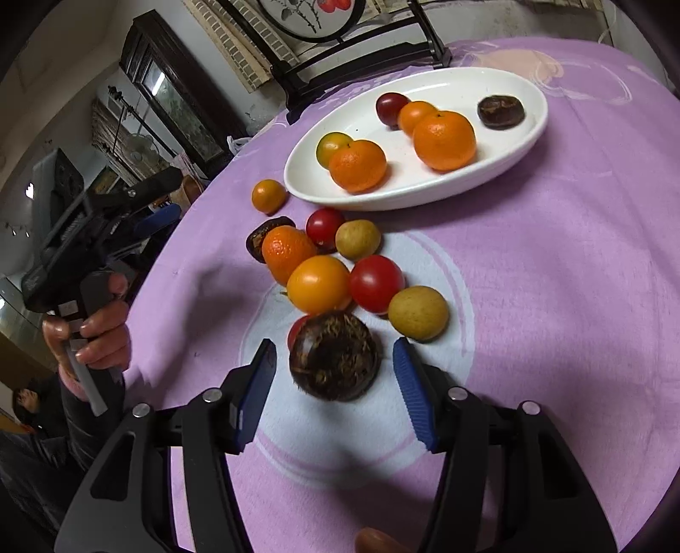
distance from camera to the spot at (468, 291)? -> 11.9 cm from the camera.
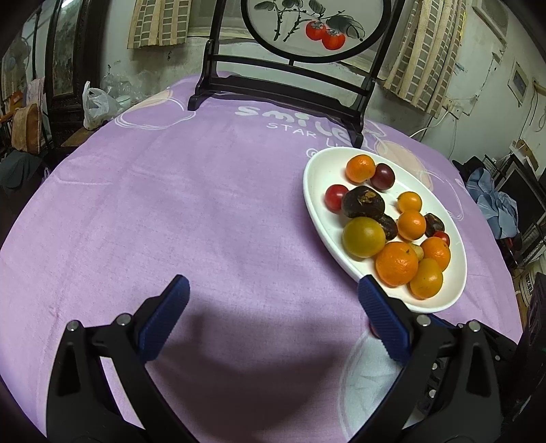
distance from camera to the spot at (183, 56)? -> 77.7 cm from the camera.
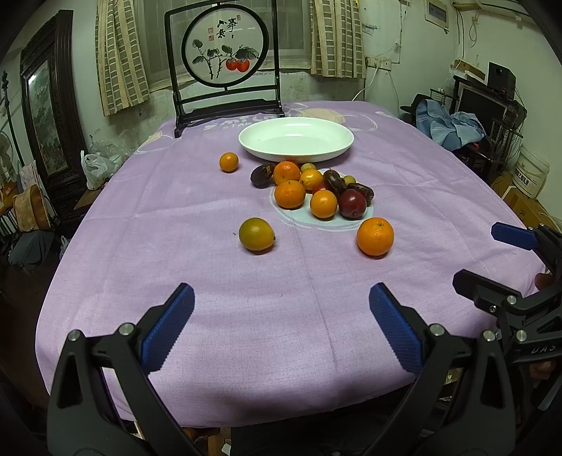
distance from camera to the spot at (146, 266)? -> 23.3 cm from the camera.
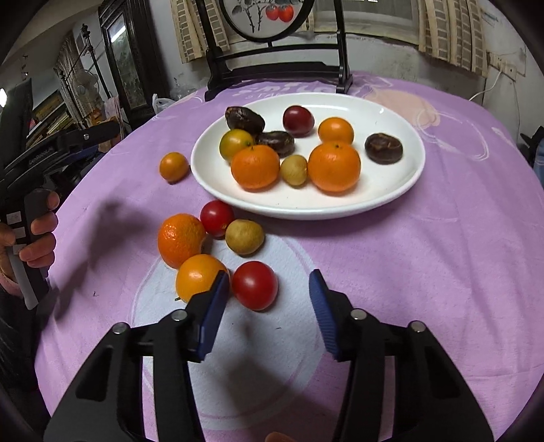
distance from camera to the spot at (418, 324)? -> 6.0 cm from the camera.
